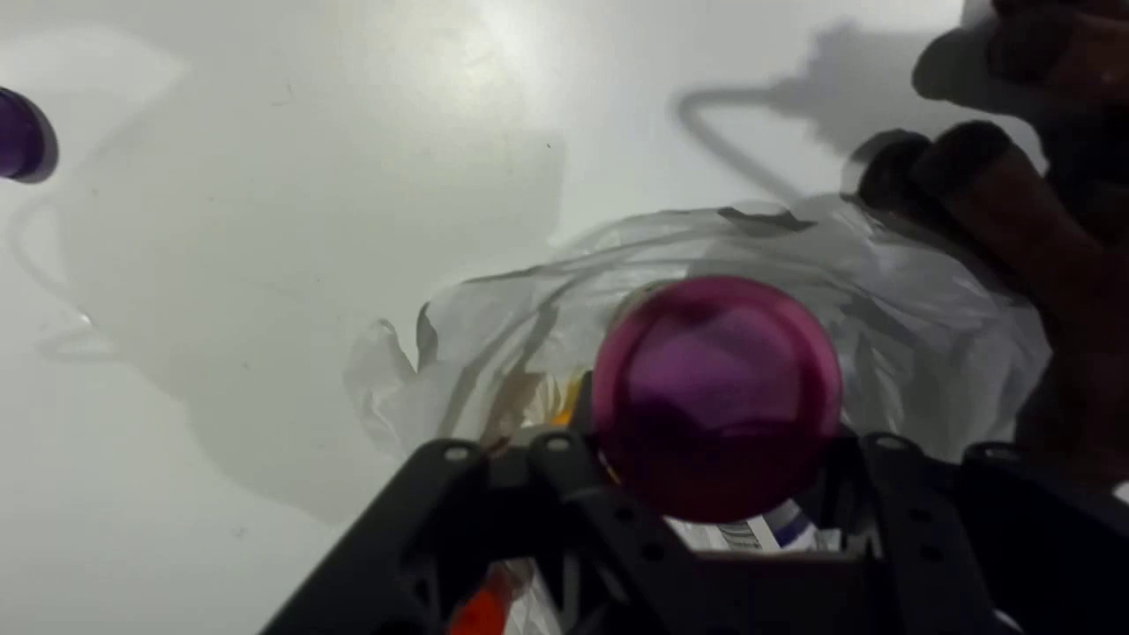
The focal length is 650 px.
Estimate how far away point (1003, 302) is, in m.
0.265
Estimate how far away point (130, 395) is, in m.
0.392
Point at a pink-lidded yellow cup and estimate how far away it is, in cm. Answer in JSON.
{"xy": [718, 362], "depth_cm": 13.4}
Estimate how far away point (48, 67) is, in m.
0.320
